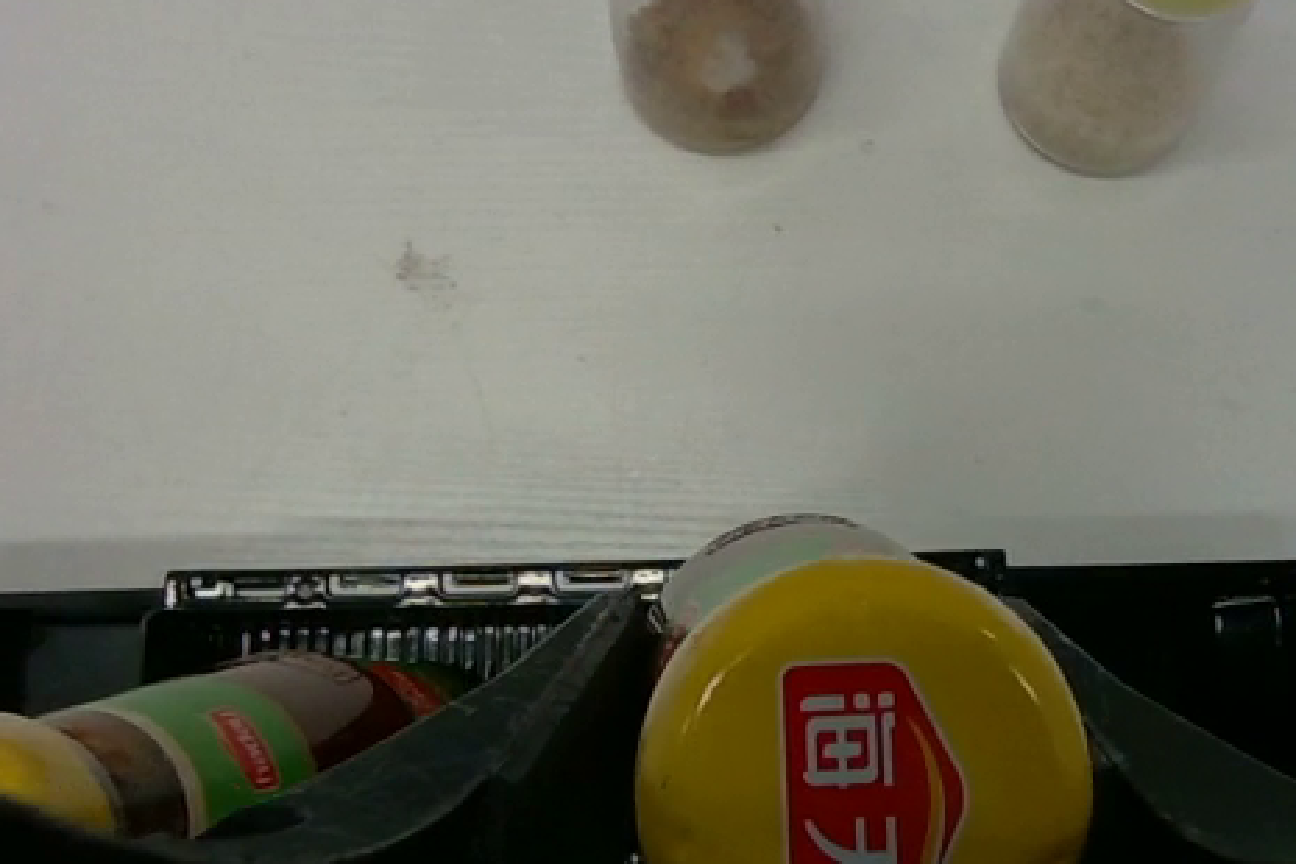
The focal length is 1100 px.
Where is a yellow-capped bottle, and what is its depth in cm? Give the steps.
Pixel: (865, 776)
Endpoints: (641, 737), (1087, 810)
Apparent size = sqrt((1087 - 641)^2 + (810 - 737)^2) = 452 px
Physical size: about 3.3 cm
Depth = focal length * physical size / apparent size = 1100 * 3.3 / 452 = 8.0 cm
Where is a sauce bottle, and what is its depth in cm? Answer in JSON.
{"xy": [171, 756], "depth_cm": 14.5}
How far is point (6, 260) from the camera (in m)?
0.321
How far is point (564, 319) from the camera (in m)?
0.327
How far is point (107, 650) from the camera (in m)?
0.286
